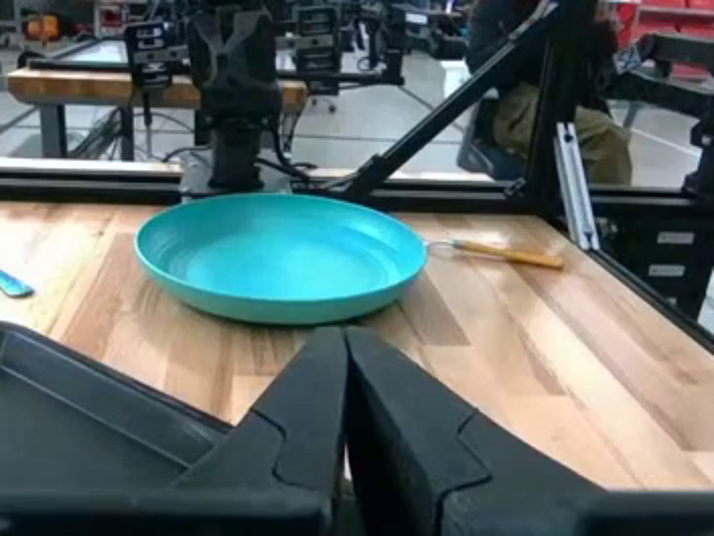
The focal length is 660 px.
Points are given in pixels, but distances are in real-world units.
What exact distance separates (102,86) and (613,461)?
5.212 ft

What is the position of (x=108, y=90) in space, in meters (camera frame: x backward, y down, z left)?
(-1.636, -0.462, 0.647)

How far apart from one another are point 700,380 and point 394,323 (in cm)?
22.0

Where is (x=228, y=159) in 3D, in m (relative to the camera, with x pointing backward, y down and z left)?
(-0.729, -0.123, 0.146)

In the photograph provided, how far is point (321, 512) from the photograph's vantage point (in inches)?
1.42

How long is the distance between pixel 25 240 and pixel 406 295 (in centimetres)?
37.0

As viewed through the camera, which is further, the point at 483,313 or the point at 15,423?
the point at 483,313

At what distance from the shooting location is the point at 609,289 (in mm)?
635

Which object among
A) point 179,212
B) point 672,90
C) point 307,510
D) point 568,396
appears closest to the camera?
point 307,510

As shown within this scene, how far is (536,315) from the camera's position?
568mm

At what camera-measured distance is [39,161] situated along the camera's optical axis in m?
0.813

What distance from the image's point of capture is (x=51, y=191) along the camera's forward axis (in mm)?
715

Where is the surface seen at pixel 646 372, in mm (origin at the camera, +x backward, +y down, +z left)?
(-496, 74, -205)

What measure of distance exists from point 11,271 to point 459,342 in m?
0.384

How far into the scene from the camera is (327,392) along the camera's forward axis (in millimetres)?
80

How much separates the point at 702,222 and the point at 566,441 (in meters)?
0.570

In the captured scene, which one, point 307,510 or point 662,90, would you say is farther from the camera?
point 662,90

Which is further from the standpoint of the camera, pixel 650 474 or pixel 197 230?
pixel 197 230

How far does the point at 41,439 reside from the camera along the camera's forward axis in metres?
0.352

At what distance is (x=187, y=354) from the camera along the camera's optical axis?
1.484 feet

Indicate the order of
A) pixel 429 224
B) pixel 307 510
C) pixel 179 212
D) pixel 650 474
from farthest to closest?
pixel 429 224 > pixel 179 212 > pixel 650 474 > pixel 307 510

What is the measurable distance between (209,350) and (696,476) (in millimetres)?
308

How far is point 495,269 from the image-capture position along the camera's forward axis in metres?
0.651
